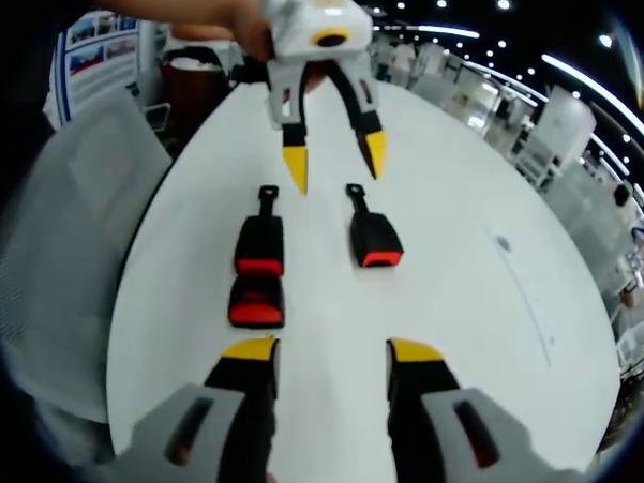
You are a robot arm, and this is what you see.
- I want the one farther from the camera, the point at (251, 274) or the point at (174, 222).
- The point at (174, 222) is deeper.
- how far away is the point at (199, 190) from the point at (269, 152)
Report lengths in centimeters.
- Straight line: 15.2 centimetres.
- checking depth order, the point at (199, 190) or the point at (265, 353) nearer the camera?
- That's the point at (265, 353).
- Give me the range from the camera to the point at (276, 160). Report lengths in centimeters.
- Maybe 37.7 centimetres.
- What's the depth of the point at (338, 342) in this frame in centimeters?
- 19.4 centimetres or so.
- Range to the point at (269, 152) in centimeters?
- It's roughly 39.1 centimetres from the lens.
